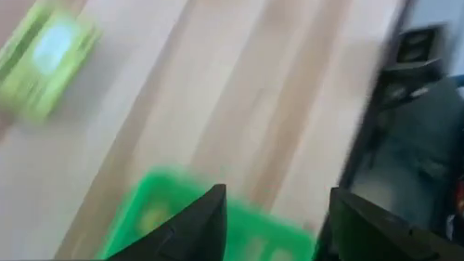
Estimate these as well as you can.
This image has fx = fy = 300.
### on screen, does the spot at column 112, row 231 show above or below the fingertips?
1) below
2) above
1

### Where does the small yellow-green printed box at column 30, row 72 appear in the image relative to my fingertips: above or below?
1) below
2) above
2

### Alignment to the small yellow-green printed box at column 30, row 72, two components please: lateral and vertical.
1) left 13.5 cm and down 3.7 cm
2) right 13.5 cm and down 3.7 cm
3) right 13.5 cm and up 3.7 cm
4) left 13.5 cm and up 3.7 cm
4

